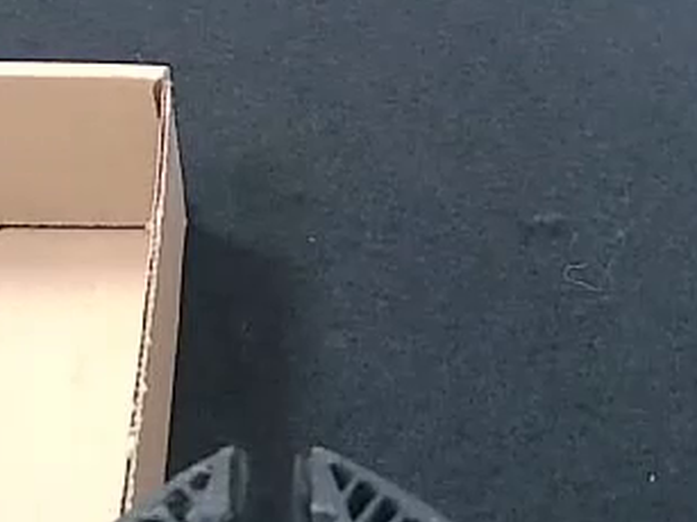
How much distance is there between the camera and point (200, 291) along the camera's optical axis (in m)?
0.261

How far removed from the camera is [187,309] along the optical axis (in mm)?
257

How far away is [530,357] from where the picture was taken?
9.85 inches

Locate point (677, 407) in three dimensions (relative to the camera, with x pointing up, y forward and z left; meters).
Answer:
(-0.035, 0.241, -0.078)

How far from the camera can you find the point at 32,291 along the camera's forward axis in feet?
0.843

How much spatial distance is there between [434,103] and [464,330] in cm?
8.5

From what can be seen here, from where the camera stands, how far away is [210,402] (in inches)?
9.43

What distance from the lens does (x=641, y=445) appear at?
234mm

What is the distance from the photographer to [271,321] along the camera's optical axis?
0.256m

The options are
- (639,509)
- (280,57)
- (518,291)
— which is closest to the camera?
(639,509)

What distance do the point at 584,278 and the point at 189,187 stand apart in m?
0.110

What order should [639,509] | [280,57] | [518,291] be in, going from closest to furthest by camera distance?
[639,509] < [518,291] < [280,57]

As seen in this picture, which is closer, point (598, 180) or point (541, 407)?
point (541, 407)

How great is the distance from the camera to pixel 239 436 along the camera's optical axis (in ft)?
0.766

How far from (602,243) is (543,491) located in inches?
3.07

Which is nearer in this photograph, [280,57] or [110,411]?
[110,411]

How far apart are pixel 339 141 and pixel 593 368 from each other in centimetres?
10.0

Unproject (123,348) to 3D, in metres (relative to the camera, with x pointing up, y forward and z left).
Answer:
(-0.021, 0.246, 0.054)

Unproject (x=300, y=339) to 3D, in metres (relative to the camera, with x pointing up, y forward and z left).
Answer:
(-0.019, 0.252, 0.012)

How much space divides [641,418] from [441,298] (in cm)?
5.7

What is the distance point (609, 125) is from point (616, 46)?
0.038 m

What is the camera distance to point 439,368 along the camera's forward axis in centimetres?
24.8

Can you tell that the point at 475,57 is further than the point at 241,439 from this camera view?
Yes
